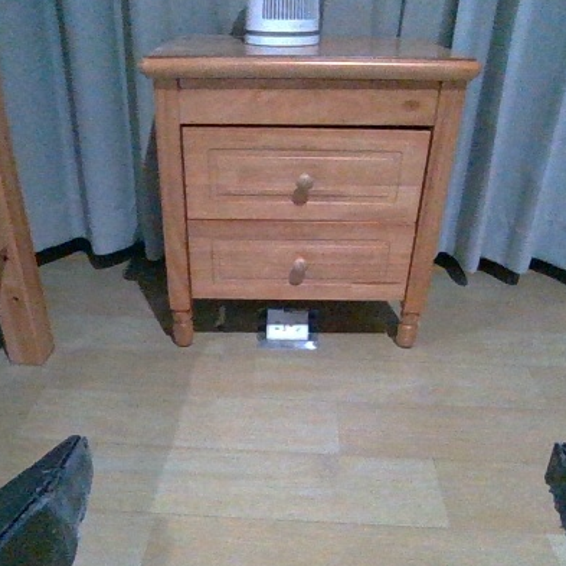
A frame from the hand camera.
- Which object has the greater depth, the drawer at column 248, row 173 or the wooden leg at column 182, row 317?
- The wooden leg
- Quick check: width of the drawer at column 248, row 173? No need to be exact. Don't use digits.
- Thirteen centimetres
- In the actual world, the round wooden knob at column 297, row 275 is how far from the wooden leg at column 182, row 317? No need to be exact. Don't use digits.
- Twenty-two centimetres
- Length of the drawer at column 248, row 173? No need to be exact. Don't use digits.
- Thirty-six centimetres
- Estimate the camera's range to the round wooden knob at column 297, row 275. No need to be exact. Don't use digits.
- Ninety-four centimetres
